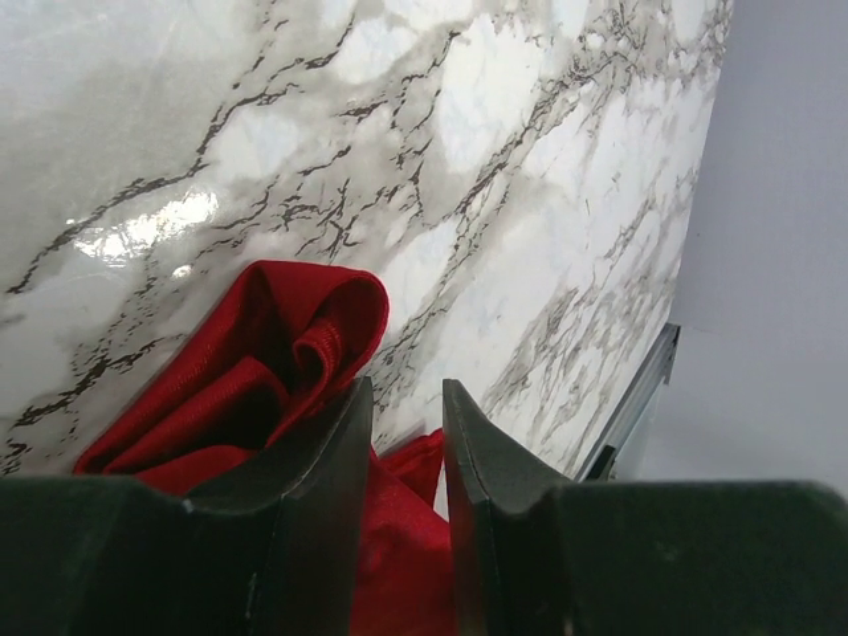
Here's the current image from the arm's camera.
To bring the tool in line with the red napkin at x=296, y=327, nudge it left.
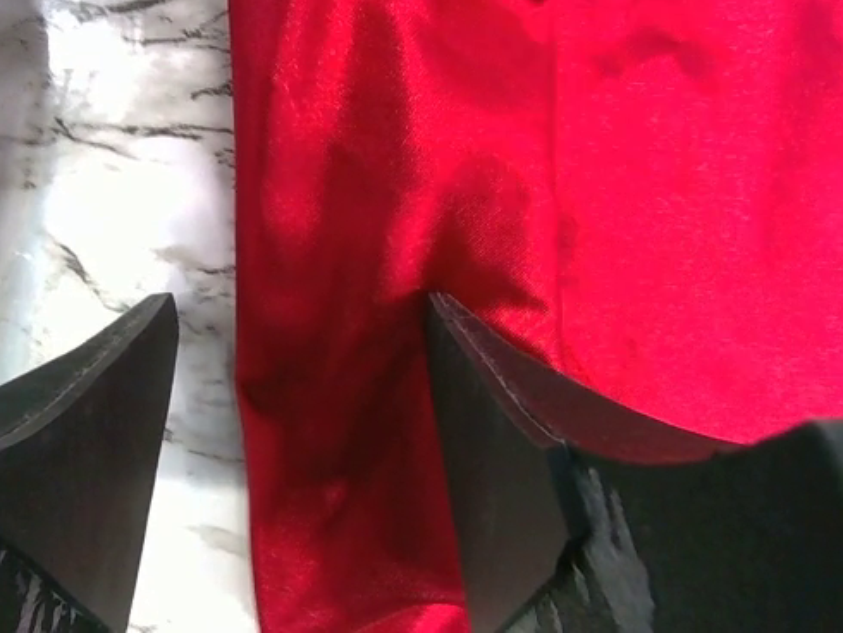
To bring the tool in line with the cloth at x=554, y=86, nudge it right.
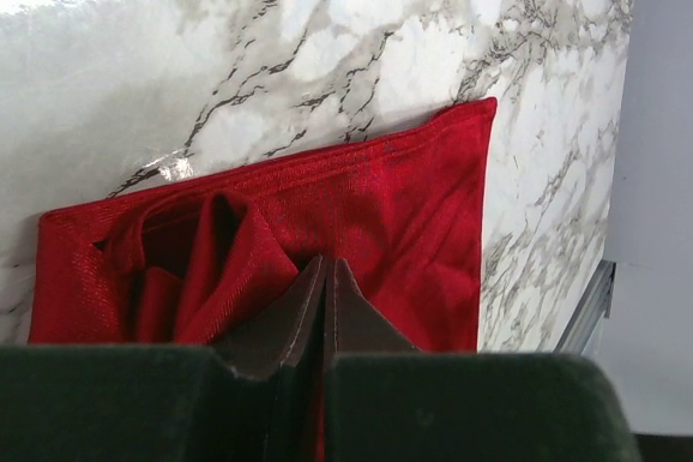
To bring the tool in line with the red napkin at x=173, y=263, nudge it left.
